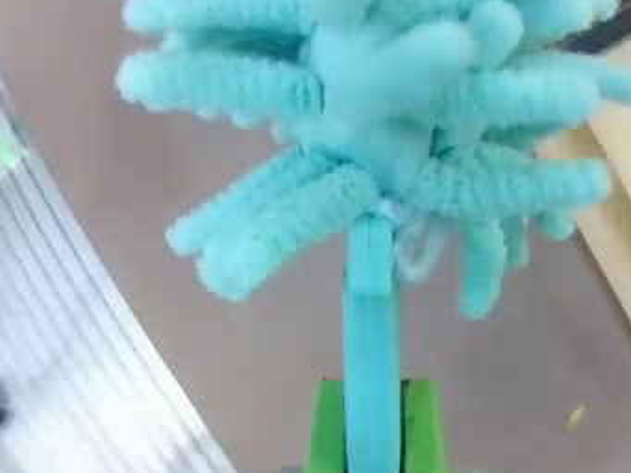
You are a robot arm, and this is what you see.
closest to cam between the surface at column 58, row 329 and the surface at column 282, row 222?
The surface at column 282, row 222

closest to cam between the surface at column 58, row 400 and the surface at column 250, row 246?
The surface at column 250, row 246

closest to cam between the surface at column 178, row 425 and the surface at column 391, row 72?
The surface at column 391, row 72

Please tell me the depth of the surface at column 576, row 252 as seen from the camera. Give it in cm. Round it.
63cm

